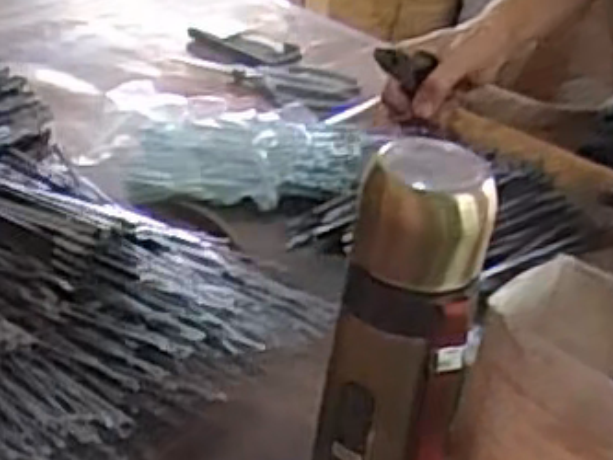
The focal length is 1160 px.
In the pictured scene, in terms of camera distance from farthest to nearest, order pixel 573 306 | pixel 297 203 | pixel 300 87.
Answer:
1. pixel 300 87
2. pixel 297 203
3. pixel 573 306

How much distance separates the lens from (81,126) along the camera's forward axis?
107.4 centimetres

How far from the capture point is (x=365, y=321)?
0.56 meters

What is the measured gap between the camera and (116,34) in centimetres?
119.4

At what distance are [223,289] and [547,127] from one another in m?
0.71

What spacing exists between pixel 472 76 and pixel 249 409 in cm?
47.1

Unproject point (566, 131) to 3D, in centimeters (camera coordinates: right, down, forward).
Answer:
(29.4, -11.2, 134.7)

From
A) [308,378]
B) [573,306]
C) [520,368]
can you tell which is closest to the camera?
[520,368]

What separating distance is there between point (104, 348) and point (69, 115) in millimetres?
456

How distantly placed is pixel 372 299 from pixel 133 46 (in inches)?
26.65

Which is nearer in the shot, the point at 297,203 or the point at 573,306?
the point at 573,306

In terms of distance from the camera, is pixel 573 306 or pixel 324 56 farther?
pixel 324 56

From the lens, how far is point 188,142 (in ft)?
3.14

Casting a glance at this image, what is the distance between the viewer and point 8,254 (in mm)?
696

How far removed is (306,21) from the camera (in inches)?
53.41

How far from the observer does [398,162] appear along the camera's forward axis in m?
0.55

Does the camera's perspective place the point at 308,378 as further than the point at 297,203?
No

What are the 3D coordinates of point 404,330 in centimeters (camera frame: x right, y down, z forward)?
(4.6, 4.8, 55.8)

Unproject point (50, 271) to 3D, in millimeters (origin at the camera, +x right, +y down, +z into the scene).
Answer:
(-154, 25, 688)

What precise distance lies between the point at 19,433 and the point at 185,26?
2.308 ft

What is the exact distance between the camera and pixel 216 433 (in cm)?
71.9

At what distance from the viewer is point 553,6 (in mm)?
1167
